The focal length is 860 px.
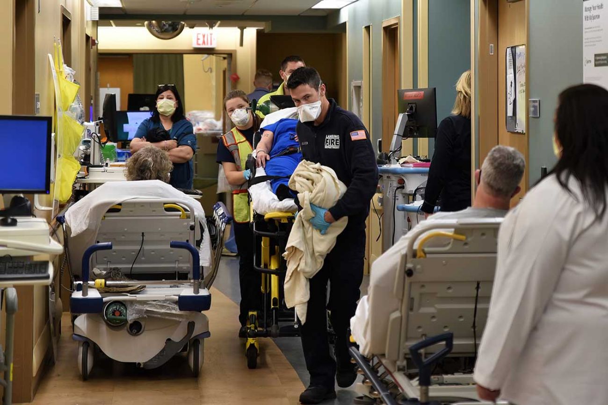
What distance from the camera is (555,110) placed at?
217 cm

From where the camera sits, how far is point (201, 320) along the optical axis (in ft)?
15.1

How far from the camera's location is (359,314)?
3.09m

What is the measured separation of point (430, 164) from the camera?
5.25m

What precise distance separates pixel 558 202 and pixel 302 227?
2.14 m

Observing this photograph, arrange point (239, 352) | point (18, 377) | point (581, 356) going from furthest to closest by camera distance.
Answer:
point (239, 352) > point (18, 377) > point (581, 356)

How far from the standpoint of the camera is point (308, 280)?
411 centimetres

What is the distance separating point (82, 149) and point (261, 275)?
68.5 inches

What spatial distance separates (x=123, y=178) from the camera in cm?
582

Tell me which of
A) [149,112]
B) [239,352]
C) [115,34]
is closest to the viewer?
[239,352]

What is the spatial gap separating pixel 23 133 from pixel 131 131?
5583 millimetres

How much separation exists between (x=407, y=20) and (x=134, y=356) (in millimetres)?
4186

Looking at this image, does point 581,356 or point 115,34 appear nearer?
point 581,356

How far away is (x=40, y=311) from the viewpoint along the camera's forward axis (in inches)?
185

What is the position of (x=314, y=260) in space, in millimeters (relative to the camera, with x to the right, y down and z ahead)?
(52, 276, 4055)

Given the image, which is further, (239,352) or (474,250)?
(239,352)

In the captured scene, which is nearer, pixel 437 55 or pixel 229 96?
pixel 229 96

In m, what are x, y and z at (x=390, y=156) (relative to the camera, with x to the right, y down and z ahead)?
(0.66, -0.35, 6.48)

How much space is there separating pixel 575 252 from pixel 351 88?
8034mm

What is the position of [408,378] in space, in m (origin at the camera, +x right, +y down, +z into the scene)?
(0.36, 0.60, 2.94)

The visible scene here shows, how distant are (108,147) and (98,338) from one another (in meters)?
3.46

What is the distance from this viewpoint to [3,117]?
3.36 meters

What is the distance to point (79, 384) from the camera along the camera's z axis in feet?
15.0
